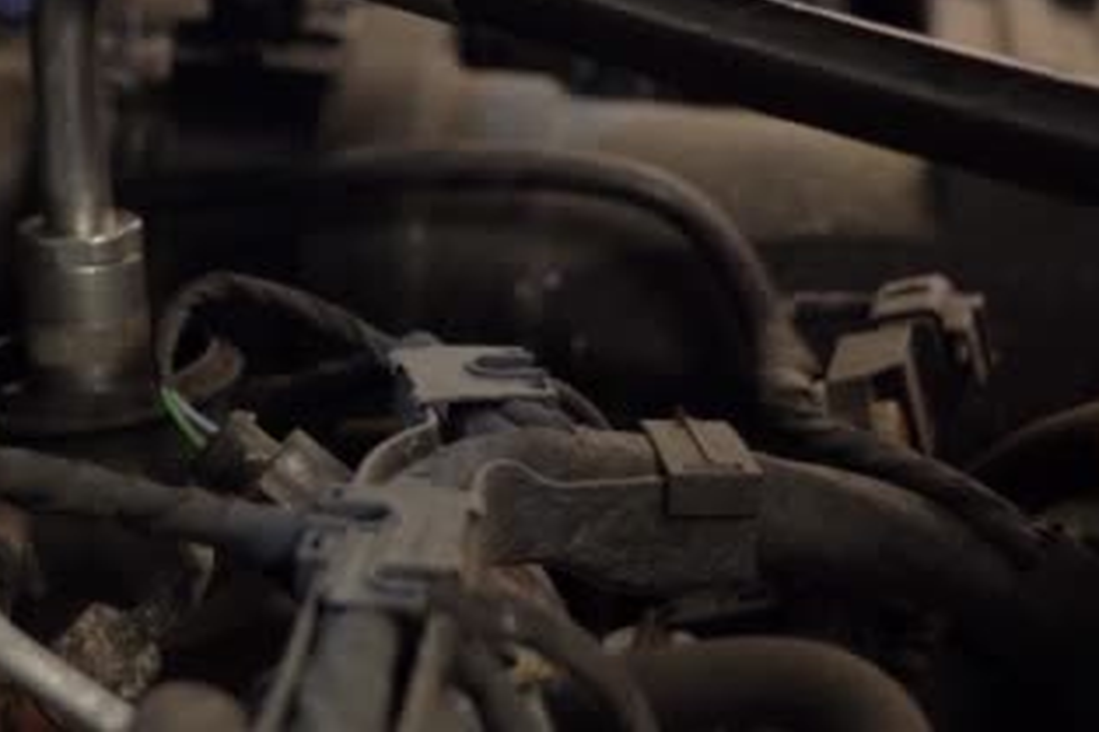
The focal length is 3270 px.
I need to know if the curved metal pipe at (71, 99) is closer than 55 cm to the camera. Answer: No.
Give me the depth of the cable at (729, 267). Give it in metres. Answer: Roughly 0.863 m.
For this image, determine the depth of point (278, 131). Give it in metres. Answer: Roughly 0.945 m.
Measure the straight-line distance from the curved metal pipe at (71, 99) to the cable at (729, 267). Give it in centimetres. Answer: Roughly 17.9 cm.
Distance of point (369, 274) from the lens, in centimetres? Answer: Roughly 91.6 cm.
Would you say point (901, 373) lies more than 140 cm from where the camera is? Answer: No.
